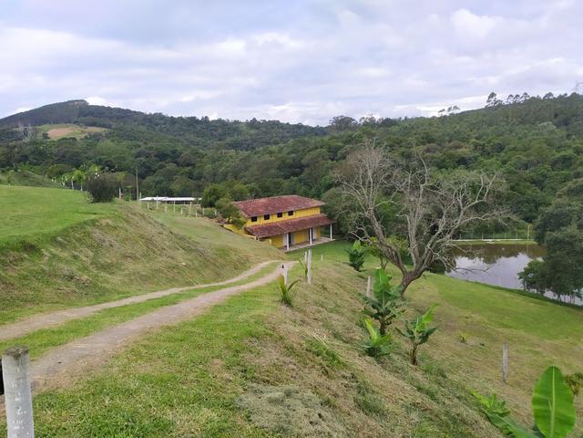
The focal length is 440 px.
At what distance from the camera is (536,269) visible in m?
33.5

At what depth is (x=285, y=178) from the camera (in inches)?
2675

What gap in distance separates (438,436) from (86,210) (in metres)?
16.8

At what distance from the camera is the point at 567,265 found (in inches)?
1206

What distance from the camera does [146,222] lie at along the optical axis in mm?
21406

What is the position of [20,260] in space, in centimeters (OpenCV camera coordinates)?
(-744, 114, 1218)

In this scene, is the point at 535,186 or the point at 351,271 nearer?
the point at 351,271

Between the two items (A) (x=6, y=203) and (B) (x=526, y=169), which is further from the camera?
(B) (x=526, y=169)

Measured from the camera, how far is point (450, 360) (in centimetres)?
1502

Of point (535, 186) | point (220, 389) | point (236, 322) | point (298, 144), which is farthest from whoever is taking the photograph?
point (298, 144)

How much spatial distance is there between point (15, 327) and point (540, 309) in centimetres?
2648

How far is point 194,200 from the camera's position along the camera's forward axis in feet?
177

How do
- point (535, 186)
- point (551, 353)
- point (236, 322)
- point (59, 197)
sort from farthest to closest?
point (535, 186) → point (59, 197) → point (551, 353) → point (236, 322)

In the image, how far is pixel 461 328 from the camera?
2052cm

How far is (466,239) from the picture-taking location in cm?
5441

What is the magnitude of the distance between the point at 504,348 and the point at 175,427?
13.0 metres

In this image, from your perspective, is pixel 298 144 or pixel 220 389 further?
pixel 298 144

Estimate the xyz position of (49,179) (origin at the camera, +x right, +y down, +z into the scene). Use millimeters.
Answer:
(-30253, -4957, 55531)

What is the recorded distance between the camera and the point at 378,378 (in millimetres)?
9023

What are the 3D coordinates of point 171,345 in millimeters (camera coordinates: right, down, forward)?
(-1979, 2085, 7336)

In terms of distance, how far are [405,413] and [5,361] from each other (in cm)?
664

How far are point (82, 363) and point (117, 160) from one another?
73.0 meters

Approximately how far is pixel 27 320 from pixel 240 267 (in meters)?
15.0
